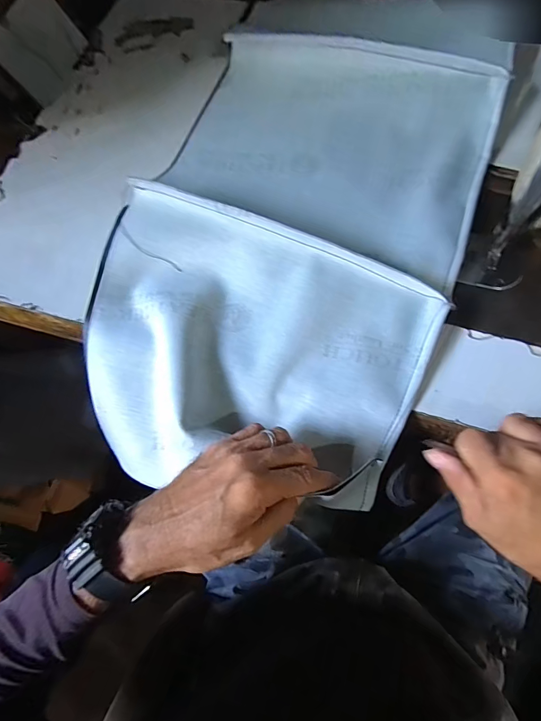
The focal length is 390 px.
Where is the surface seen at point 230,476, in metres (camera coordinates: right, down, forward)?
(-0.028, 0.083, 0.268)

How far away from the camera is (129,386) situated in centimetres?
39.4

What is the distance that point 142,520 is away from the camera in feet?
0.897

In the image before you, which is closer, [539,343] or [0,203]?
[539,343]

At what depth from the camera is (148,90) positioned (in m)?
0.547

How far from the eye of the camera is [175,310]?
1.269 ft

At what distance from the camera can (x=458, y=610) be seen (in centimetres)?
42.9

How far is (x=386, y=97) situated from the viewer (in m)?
0.480

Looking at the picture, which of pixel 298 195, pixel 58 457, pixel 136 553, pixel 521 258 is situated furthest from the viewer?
pixel 58 457

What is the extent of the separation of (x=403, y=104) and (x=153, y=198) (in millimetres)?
310

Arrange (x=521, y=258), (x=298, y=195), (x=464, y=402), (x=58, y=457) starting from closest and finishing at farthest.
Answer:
1. (x=464, y=402)
2. (x=521, y=258)
3. (x=298, y=195)
4. (x=58, y=457)

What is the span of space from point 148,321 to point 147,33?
44.1 centimetres

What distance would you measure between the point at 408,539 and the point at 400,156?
503 mm

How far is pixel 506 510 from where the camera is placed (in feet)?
0.801

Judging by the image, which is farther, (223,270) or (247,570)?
(247,570)

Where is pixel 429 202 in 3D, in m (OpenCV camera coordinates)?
(0.173, -0.169, 0.428)

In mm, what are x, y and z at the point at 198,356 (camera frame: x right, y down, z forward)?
(-67, -2, 372)

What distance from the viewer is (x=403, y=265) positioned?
39.9 cm

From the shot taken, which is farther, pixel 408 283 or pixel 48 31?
pixel 48 31

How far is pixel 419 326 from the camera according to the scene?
36.6 cm

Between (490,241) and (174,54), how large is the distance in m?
0.479

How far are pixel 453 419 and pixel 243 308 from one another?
22.8 cm

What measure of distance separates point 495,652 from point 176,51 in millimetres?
865
